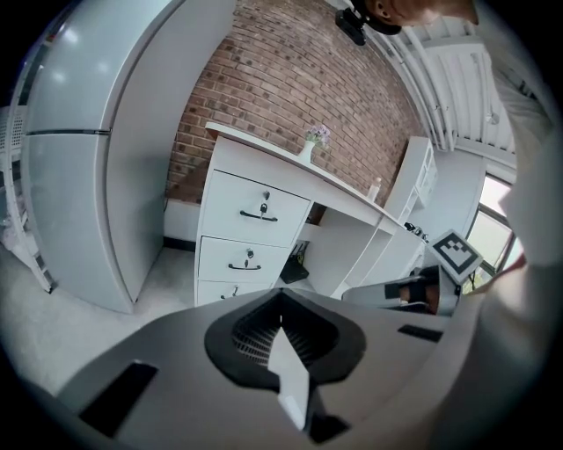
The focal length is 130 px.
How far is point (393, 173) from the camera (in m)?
1.281
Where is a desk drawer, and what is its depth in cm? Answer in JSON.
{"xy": [231, 194], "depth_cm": 32.4}
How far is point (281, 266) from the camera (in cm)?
50.8
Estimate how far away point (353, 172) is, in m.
1.077
